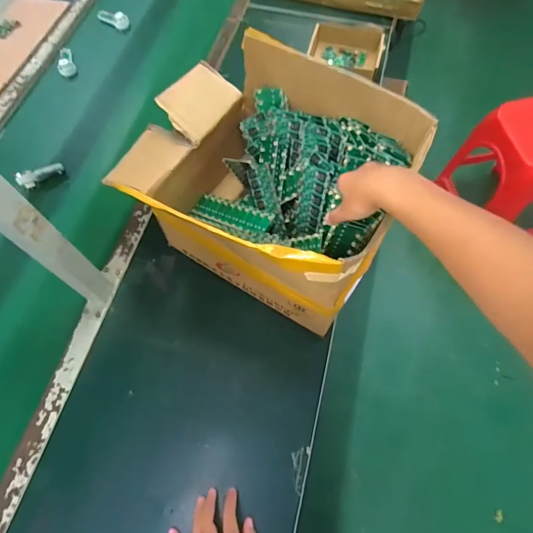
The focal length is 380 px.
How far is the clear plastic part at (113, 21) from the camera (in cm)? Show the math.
Edge pixels: (98, 11), (129, 27)
Real size: about 9.5 cm
Apparent size = sqrt((129 - 98)^2 + (27 - 11)^2) = 35 px
Distance = focal length * real size / apparent size = 380 * 9.5 / 35 = 103.1 cm
